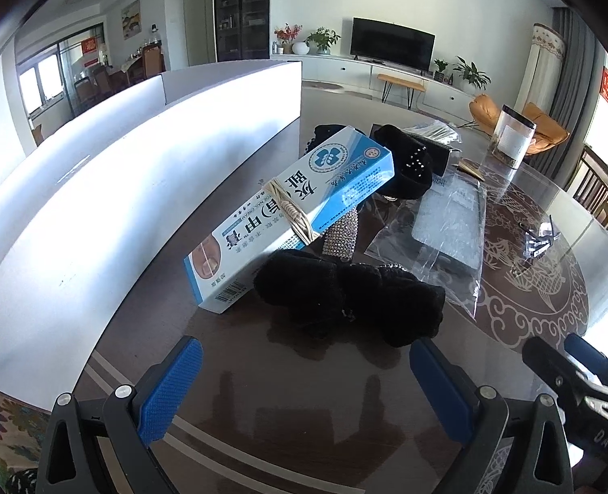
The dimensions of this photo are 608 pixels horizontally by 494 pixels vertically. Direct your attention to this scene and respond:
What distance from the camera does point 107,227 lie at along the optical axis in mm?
119

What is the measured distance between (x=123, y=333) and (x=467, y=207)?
1.041ft

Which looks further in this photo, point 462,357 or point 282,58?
point 282,58

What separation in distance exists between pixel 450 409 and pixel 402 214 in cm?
17.7

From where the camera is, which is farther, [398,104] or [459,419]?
[398,104]

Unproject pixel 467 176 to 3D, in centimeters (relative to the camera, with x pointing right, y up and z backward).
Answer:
(20.7, 9.5, -26.0)

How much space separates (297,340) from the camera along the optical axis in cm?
13.7

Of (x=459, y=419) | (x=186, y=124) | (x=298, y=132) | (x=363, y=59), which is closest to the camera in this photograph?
(x=459, y=419)

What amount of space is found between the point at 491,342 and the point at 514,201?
0.826ft

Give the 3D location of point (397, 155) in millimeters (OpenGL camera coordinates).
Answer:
(72, 72, -174)

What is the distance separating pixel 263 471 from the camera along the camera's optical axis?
0.282 ft

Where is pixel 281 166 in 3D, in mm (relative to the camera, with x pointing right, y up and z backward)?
(-24, 86, -258)

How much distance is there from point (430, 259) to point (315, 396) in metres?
0.13

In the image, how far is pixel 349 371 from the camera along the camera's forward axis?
4.92 inches

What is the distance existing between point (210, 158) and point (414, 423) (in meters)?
0.25

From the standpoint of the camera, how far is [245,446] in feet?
0.31

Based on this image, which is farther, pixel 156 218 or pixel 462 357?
pixel 156 218

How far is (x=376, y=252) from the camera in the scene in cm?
17.6

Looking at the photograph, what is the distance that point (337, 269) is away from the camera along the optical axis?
0.394 ft

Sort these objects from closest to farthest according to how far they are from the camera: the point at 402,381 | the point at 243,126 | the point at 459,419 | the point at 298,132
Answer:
the point at 459,419 → the point at 402,381 → the point at 243,126 → the point at 298,132

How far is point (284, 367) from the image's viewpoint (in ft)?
0.41

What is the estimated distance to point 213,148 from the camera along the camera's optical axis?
0.20 m
